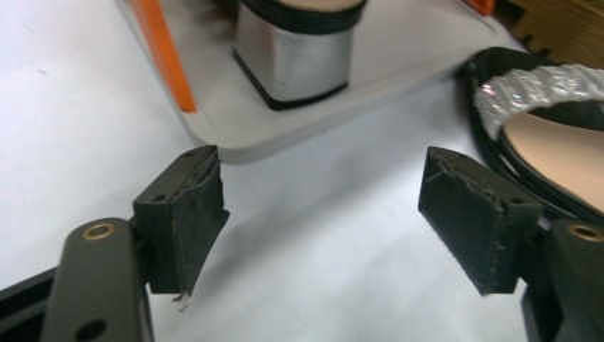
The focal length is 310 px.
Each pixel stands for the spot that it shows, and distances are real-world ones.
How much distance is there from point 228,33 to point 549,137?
19.1cm

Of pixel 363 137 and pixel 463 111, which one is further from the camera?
pixel 463 111

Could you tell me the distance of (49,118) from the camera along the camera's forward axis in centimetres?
14.5

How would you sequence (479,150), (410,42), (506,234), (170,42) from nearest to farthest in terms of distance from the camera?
(506,234), (170,42), (479,150), (410,42)

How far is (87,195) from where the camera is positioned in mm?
129

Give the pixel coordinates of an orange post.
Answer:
(165, 54)

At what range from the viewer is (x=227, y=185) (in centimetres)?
14.1

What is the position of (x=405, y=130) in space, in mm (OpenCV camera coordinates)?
(59, -23, 176)

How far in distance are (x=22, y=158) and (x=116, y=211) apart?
50 millimetres

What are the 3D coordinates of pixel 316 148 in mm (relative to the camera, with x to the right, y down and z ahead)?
(8, -11, 159)

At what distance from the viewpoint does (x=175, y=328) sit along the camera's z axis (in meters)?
0.109

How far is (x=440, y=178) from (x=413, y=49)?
14.2cm

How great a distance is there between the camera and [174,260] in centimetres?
7.2

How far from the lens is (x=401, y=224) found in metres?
0.144

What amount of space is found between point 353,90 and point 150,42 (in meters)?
0.103

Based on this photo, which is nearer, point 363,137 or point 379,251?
point 379,251

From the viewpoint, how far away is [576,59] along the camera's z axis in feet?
0.699

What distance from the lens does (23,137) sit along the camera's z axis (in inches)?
5.45
